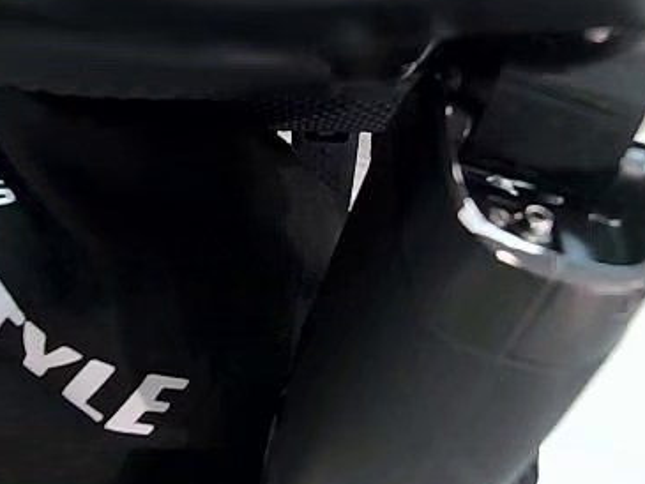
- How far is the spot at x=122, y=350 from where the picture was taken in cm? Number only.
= 11.1
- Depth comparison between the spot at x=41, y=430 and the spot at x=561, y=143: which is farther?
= spot at x=41, y=430
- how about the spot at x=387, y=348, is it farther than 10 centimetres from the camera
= no
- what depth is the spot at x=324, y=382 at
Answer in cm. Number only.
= 7.9
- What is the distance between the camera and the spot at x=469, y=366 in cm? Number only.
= 6.6
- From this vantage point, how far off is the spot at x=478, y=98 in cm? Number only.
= 6.4
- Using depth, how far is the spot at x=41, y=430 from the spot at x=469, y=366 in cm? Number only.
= 8.8
